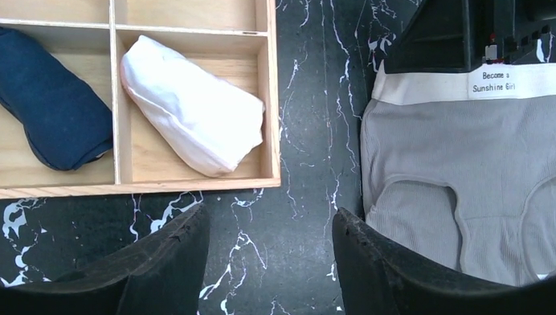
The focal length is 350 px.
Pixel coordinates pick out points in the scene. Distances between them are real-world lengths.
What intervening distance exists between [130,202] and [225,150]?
0.094m

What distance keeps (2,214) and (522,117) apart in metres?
0.489

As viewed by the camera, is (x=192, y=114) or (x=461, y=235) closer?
(x=192, y=114)

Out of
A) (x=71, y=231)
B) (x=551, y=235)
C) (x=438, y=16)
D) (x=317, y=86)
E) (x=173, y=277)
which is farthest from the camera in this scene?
(x=551, y=235)

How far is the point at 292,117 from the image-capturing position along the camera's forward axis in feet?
1.025

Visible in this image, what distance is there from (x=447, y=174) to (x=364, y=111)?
108mm

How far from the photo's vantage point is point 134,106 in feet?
0.908

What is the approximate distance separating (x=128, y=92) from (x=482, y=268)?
0.370 meters

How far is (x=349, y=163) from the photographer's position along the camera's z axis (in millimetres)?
323

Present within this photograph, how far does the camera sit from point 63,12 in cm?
26.9

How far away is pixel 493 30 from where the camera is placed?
0.754 ft

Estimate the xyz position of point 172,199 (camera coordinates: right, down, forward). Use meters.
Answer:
(-0.088, 0.035, 0.288)

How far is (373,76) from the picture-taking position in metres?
0.331

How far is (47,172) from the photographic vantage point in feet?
0.857

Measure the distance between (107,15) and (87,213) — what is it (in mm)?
157

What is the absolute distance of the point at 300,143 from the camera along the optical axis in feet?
1.028

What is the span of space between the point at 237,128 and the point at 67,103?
116 millimetres

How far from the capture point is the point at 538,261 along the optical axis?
1.203 feet

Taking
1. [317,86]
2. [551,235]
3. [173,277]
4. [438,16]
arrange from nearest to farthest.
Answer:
[173,277] → [438,16] → [317,86] → [551,235]

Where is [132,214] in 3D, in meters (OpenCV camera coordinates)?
(-0.119, 0.047, 0.280)

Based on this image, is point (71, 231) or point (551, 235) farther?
point (551, 235)

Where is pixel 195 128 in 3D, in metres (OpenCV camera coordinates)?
(-0.059, -0.020, 0.251)

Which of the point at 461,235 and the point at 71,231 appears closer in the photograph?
the point at 71,231
